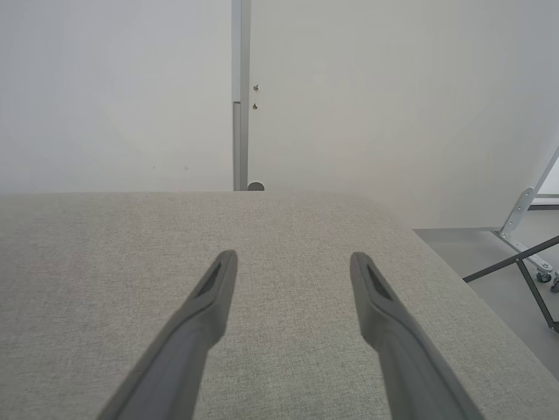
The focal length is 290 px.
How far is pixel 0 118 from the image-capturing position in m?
0.514

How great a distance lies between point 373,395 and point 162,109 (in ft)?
1.857

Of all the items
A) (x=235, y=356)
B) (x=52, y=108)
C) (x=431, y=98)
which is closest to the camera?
(x=235, y=356)

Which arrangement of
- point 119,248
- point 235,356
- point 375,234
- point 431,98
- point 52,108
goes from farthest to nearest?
1. point 431,98
2. point 52,108
3. point 375,234
4. point 119,248
5. point 235,356

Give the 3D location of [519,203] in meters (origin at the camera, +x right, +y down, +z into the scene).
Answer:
(0.809, -0.020, 0.932)

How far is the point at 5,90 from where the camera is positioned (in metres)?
0.493

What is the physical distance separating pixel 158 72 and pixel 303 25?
0.291 metres

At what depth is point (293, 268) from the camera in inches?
11.30

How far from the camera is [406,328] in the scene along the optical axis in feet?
0.236

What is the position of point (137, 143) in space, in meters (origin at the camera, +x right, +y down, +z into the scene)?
(-0.285, -0.133, 0.582)

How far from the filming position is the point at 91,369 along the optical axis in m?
0.184

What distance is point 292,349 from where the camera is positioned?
21.1 centimetres

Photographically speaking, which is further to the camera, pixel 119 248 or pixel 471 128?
pixel 471 128

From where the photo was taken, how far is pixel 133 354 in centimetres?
19.5

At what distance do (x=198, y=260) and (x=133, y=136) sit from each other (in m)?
0.411

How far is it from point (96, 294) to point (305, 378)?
0.569ft

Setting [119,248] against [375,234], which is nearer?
[119,248]

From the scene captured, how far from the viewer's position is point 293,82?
1.998 feet

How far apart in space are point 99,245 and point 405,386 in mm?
299

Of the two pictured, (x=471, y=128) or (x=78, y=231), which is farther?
(x=471, y=128)

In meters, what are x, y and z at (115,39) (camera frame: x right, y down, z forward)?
(-0.277, -0.287, 0.484)

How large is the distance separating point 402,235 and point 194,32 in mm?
481

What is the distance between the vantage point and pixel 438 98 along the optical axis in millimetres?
688
